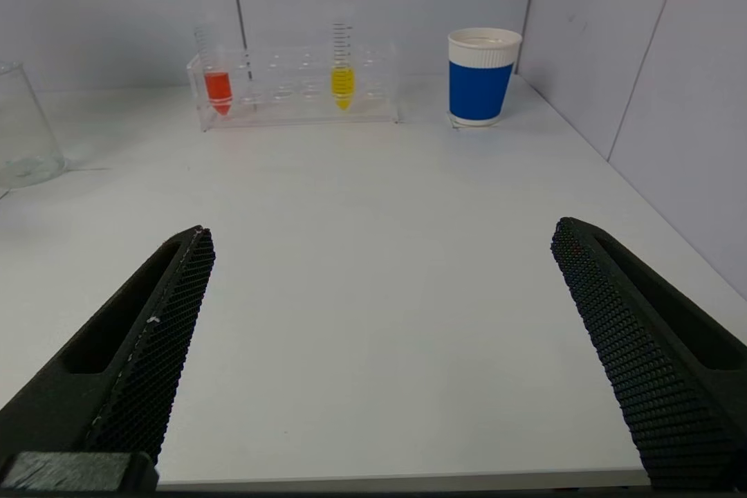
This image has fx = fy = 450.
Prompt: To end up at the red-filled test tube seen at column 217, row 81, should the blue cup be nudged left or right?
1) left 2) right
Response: 1)

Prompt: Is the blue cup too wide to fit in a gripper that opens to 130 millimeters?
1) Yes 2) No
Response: 2)

